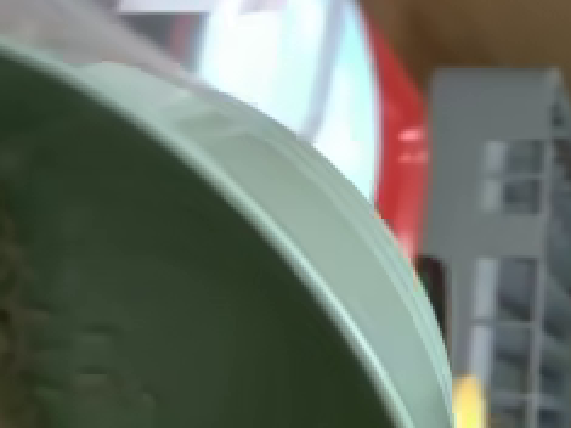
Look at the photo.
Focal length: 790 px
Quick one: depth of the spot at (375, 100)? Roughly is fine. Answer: Its depth is about 501 millimetres.
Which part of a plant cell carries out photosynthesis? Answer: The chloroplast
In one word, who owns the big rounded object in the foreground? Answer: Unknown
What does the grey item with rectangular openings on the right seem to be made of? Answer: It seems to be made of plastic.
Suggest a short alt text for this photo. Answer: Blurry close-up of a round green container
